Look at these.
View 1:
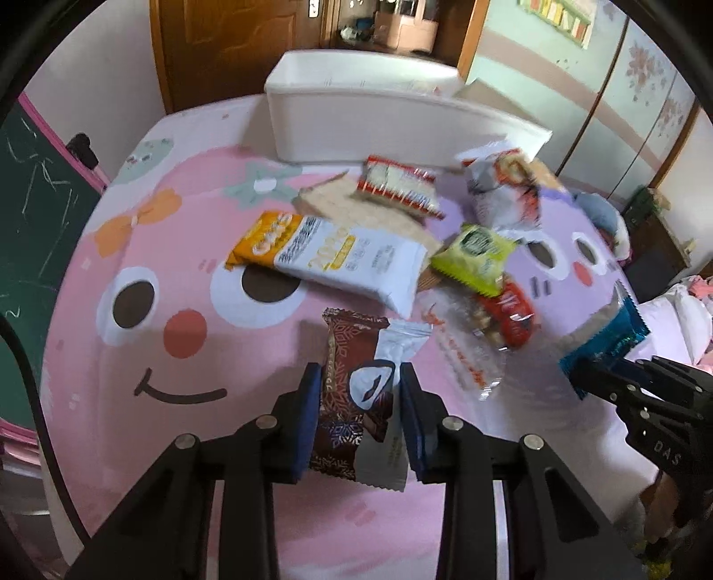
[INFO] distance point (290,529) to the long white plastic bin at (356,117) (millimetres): 297
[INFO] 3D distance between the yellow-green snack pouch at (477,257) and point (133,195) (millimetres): 338
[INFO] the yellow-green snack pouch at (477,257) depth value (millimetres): 165
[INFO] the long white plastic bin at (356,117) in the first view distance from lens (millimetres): 200
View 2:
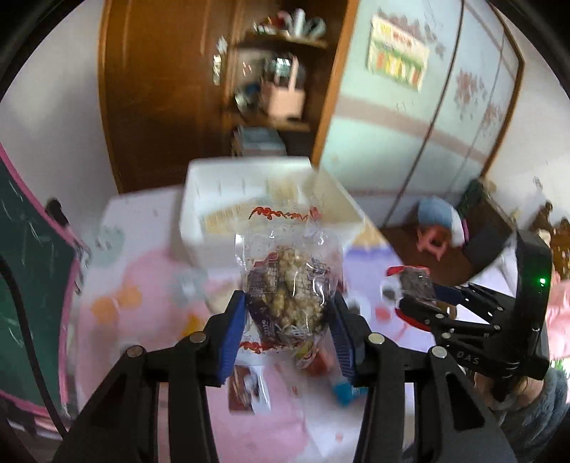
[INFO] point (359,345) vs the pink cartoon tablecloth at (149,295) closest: point (359,345)
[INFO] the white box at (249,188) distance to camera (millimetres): 530
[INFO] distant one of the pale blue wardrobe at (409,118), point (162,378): pale blue wardrobe at (409,118)
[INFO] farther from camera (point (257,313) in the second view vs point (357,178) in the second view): point (357,178) in the second view
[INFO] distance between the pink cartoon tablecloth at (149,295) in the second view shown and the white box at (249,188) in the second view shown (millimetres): 343
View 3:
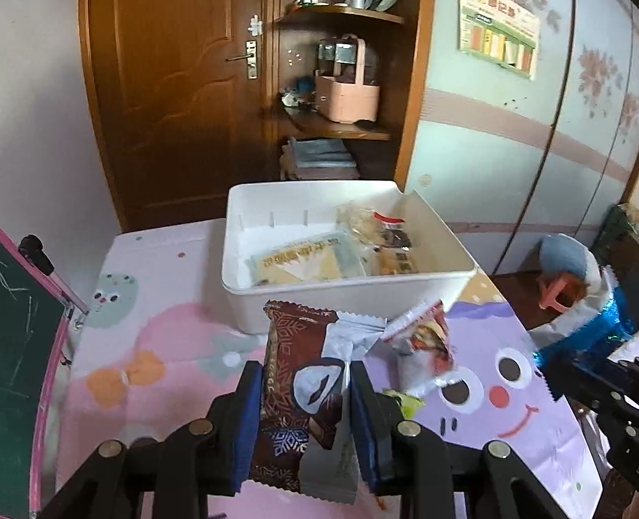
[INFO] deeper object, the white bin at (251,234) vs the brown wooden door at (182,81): brown wooden door
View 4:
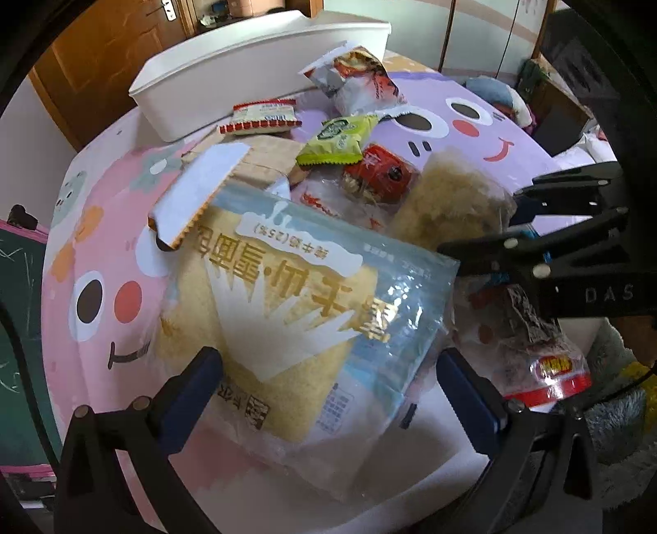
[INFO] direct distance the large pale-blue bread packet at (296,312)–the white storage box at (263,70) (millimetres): 256
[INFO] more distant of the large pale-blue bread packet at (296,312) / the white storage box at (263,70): white storage box
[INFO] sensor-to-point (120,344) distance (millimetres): 135
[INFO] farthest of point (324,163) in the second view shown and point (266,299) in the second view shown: point (324,163) in the second view shown
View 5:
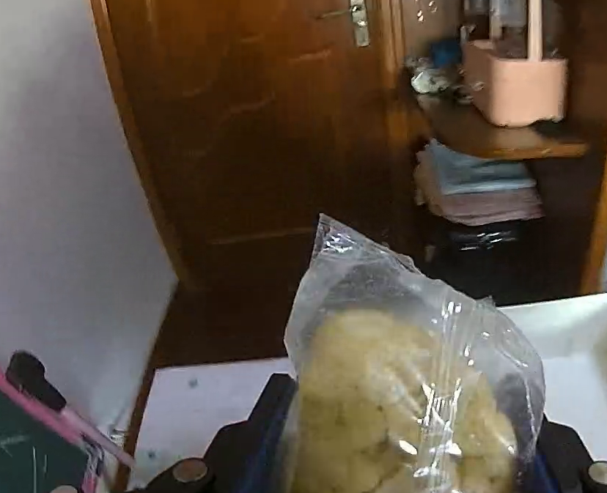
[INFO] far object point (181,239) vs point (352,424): point (181,239)
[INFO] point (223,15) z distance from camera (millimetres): 1203
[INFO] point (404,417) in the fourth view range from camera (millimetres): 117
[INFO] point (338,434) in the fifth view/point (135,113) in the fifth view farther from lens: point (135,113) in the fifth view
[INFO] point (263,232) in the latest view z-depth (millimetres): 1622
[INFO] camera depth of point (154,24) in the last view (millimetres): 1221
